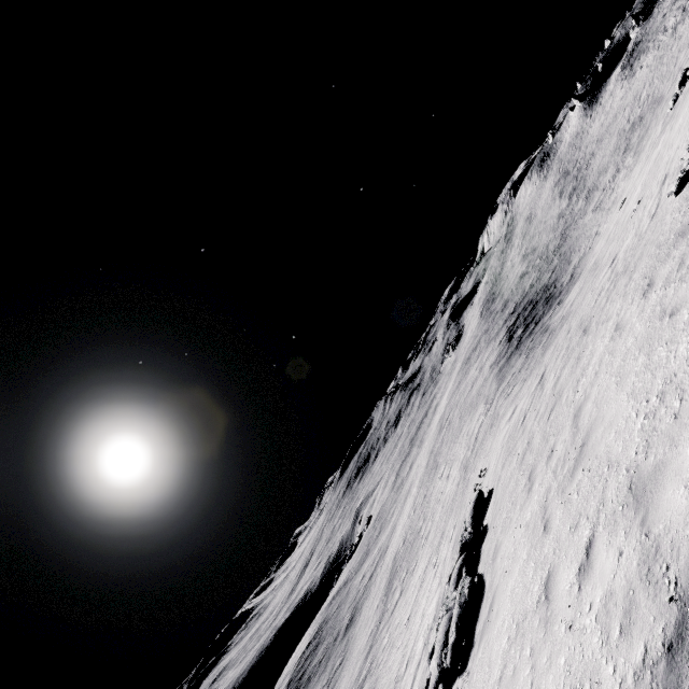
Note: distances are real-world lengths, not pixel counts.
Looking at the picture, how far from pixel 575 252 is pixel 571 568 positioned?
41146mm

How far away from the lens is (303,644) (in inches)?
2463

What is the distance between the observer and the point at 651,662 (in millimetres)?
2730

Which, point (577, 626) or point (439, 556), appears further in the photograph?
point (439, 556)

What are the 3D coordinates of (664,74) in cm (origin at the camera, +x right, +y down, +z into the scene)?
(3794, -3195, 4081)

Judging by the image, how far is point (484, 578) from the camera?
29.1 ft

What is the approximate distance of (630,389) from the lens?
554 centimetres

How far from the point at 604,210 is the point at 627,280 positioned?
33.6m

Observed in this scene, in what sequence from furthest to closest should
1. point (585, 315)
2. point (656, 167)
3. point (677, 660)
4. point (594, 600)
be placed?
1. point (656, 167)
2. point (585, 315)
3. point (594, 600)
4. point (677, 660)

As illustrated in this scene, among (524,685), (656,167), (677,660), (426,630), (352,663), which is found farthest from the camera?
(352,663)

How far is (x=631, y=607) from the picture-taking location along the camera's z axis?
3.24 meters

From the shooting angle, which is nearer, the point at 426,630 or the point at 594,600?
the point at 594,600

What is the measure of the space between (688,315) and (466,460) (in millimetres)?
22655

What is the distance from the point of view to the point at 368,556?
62562 mm

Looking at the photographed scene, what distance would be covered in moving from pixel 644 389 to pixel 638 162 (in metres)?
35.1

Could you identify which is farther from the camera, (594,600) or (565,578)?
(565,578)

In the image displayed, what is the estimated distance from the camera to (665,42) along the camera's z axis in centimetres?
4609

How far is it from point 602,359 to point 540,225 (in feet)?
268

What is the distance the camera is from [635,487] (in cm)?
409

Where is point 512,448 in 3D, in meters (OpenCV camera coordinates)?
(6.27, 3.87, 12.82)

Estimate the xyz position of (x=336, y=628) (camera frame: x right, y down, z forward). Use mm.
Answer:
(-1194, 41944, 50938)

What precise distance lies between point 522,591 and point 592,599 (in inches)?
96.1

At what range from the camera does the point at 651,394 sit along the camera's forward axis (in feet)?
15.5
